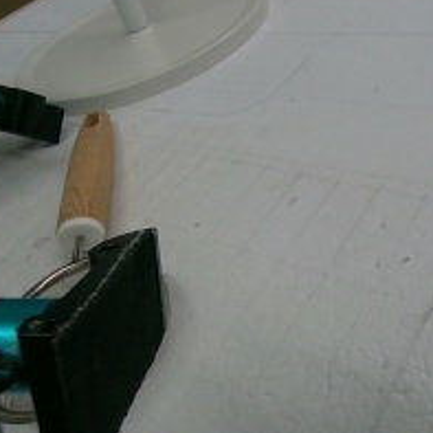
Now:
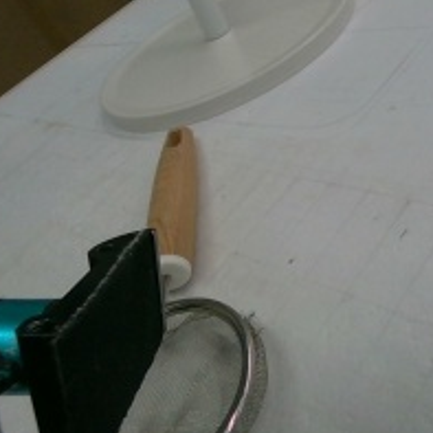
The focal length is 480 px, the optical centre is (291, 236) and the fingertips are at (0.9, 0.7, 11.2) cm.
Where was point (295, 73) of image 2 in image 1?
[209, 68]
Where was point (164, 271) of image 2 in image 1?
[80, 233]
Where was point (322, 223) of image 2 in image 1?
[225, 193]
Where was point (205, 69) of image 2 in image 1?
[124, 59]
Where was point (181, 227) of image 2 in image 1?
[96, 195]
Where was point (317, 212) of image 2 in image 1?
[221, 184]
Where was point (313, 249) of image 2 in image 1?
[216, 215]
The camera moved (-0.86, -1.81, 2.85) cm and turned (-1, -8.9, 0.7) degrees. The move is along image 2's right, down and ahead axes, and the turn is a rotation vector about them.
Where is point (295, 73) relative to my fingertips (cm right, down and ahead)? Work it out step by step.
Match in image 1: (209, 68)
Lens distortion: small, but the parallax is too slight for a reliable depth
Depth by eye ≈ 29.8 cm
Right of the camera = (x - centre x) × depth / focal length = (295 - 291) × 29.8 / 480 = 0.2 cm
Down from the camera = (y - centre y) × depth / focal length = (73 - 236) × 29.8 / 480 = -10.1 cm
From the fingertips = (right, down, depth) - fingertips = (0.2, -10.1, 29.8) - (0.9, 0.7, 11.2) = (-0.7, -10.8, 18.6) cm
If I closed now, would that point be between the fingertips? no
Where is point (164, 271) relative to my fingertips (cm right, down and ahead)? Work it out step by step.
Match in image 1: (80, 233)
Lens distortion: small
With the camera's turn undone = (80, 233) rotated by (1, 8.9, -0.7) degrees = (164, 227)
Shift in y = 227 - 271 = -44 px
Pixels from centre = 227 - 236 = -9 px
Depth = (focal length × move down - pixels from centre × move ahead) / shift = (480 × (-1.81) - (-9) × 2.85) / (-44) = (-868.8 - (-25.65)) / (-44) = -843.15 / (-44) = 19.2 cm
Right of the camera = (x - centre x) × depth / focal length = (164 - 291) × 19.2 / 480 = -5.1 cm
Down from the camera = (y - centre y) × depth / focal length = (271 - 236) × 19.2 / 480 = 1.4 cm
From the fingertips = (right, down, depth) - fingertips = (-5.1, 1.4, 19.2) - (0.9, 0.7, 11.2) = (-6.0, 0.7, 8.0) cm
If I closed now, would that point be between the fingertips? no
